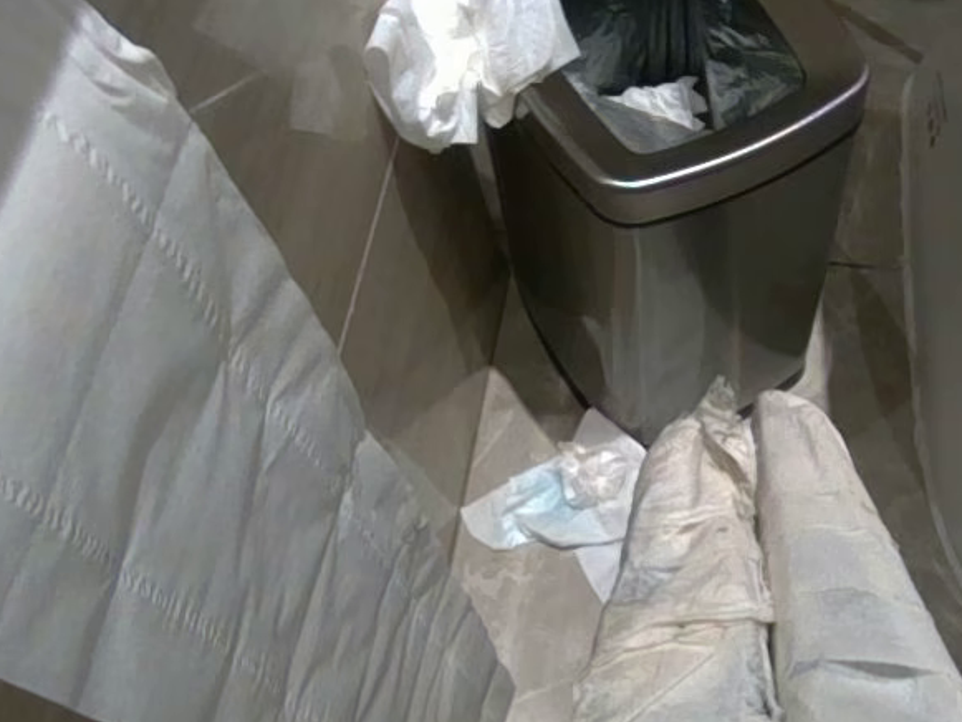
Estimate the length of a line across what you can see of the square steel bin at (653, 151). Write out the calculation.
True size: about 22.7 cm
Endpoints: (497, 189), (864, 102)
Apparent size = sqrt((864 - 497)^2 + (189 - 102)^2) = 377 px
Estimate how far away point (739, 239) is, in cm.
61.8
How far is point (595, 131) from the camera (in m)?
0.58
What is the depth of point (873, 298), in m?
0.91
